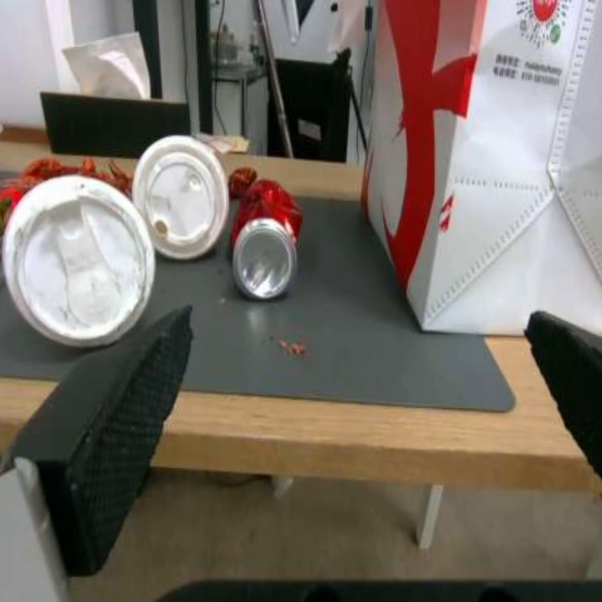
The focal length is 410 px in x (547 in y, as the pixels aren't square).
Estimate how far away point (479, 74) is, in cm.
27.8
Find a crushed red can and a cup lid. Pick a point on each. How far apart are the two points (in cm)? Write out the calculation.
Crushed red can: pixel (268, 220), depth: about 34.5 cm
Cup lid: pixel (265, 256), depth: about 35.2 cm
Gap in the image plane: about 2.3 cm
Depth gap = 35.2 - 34.5 = 0.7 cm
Total distance = sqrt(gap in the image plane^2 + depth gap^2) = sqrt(2.3^2 + 0.7^2) = 2.4 cm
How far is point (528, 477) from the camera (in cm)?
24.4
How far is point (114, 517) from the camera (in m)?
0.087
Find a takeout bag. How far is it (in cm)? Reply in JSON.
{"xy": [538, 124], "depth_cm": 29.3}
